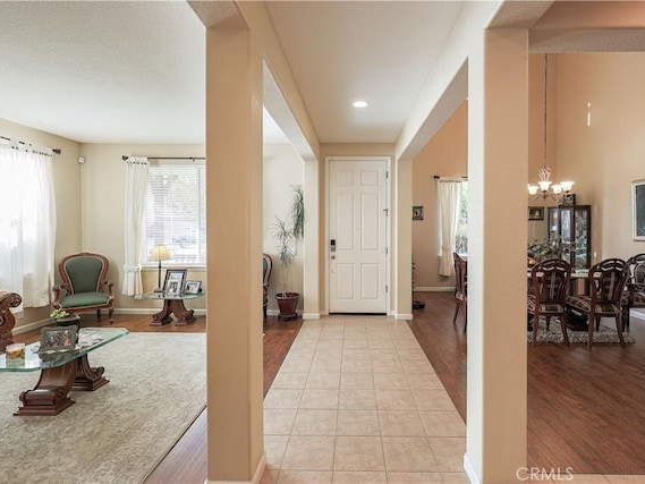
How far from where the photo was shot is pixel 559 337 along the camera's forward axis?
4.07m

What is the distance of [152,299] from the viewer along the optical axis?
5.48 m

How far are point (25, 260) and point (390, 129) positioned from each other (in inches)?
196

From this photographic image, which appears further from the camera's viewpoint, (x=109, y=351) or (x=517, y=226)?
(x=109, y=351)

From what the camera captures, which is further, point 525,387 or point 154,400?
point 154,400

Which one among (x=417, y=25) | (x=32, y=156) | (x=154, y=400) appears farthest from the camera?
(x=32, y=156)

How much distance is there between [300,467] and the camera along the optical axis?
1.97 metres

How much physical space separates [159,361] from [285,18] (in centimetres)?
324

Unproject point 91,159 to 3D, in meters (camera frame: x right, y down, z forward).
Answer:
(-3.60, -1.29, 5.68)

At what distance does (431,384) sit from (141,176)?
503 centimetres

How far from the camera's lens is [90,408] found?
8.66 feet

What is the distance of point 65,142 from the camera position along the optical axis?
211 inches

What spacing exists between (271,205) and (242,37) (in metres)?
4.00

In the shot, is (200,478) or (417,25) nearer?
(200,478)

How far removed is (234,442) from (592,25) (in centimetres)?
263

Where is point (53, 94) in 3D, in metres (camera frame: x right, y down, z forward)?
(-2.67, -1.47, 3.63)

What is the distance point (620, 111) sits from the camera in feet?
18.5

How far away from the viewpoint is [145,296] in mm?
5128

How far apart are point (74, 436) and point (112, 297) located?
3.17 meters

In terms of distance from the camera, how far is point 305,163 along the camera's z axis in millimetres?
5271

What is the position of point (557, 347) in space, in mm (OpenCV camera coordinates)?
(2561, 1149, 3882)

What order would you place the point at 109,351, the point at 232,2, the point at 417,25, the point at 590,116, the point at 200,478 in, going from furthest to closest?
the point at 590,116 > the point at 109,351 > the point at 417,25 > the point at 200,478 > the point at 232,2

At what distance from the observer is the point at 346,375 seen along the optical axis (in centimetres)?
319
